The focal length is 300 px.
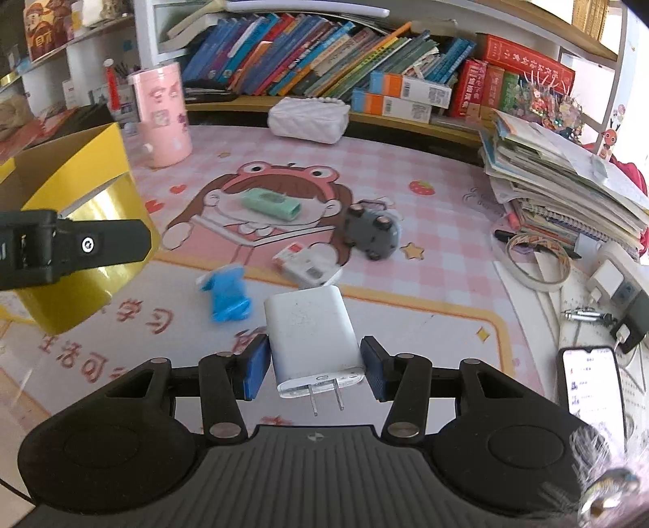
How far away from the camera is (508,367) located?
205 mm

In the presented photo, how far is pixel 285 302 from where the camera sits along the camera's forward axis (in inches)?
5.32

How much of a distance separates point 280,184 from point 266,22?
1.272 feet

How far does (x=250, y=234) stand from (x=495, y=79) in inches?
22.57

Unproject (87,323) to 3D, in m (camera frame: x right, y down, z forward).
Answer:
(-0.210, 0.049, 0.222)

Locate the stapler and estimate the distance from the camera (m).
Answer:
(269, 202), 0.318 m

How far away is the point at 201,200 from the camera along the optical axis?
1.161 ft

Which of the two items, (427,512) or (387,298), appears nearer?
(427,512)

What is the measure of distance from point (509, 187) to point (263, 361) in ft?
1.213

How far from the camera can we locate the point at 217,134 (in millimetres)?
509

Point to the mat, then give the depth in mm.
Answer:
[405, 162], 442 mm

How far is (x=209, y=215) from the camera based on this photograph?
331mm

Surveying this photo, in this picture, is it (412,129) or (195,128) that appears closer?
(412,129)

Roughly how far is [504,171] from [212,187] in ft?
1.210

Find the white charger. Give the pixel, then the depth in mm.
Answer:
(312, 333), 125 mm

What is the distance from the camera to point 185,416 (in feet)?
0.586

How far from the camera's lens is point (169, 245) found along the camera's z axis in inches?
11.66

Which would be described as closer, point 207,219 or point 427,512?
point 427,512

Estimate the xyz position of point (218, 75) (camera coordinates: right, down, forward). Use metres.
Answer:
(-0.207, -0.429, 0.545)

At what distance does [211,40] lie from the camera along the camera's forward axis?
492mm
